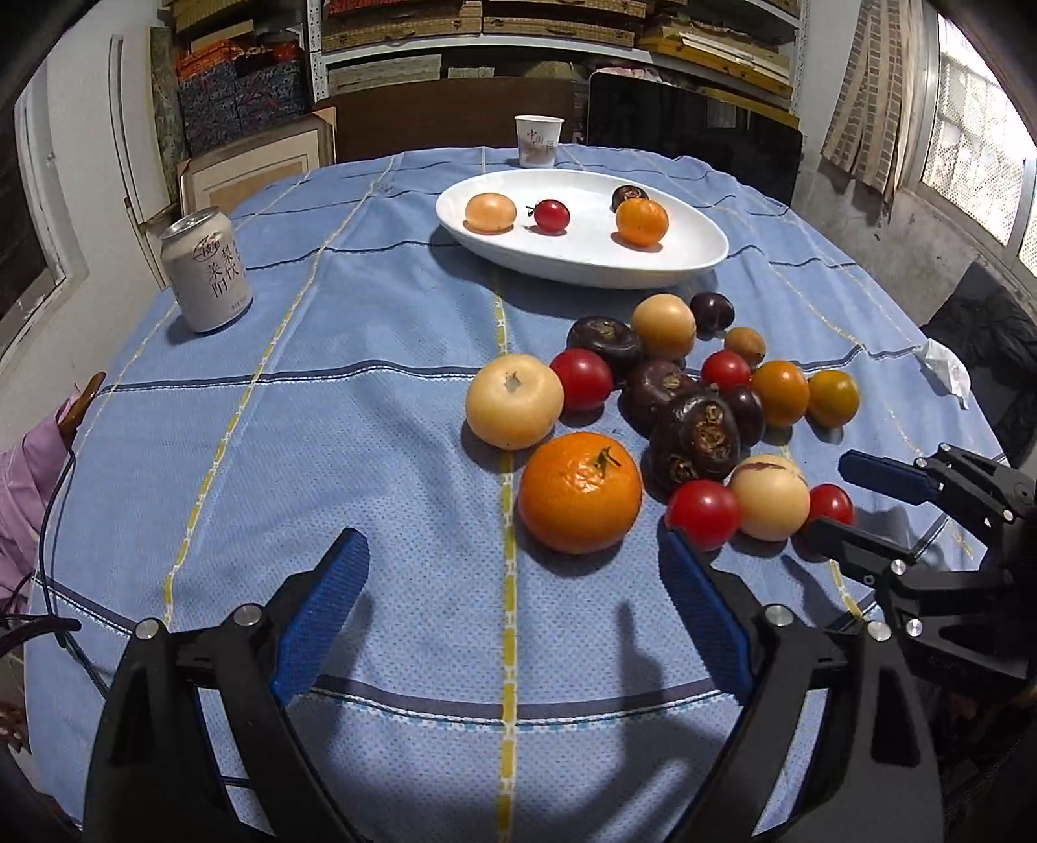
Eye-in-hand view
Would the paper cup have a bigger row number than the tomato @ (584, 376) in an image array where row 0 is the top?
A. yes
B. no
B.
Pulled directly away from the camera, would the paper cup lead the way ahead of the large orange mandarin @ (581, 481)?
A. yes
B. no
A.
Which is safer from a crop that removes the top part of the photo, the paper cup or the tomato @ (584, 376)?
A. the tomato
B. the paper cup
A.
